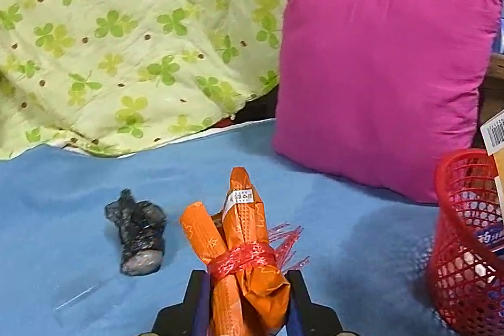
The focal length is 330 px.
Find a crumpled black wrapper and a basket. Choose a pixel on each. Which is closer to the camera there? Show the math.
Crumpled black wrapper: pixel (136, 233), depth ≈ 40.3 cm
Basket: pixel (494, 284), depth ≈ 21.1 cm
Depths: 21.1 < 40.3
Closer: basket
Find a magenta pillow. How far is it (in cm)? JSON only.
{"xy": [382, 81], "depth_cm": 40.8}
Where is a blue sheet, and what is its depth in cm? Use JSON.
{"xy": [30, 214], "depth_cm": 54.5}
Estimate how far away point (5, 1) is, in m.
0.682
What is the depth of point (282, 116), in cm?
58.4
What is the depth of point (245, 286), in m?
0.113
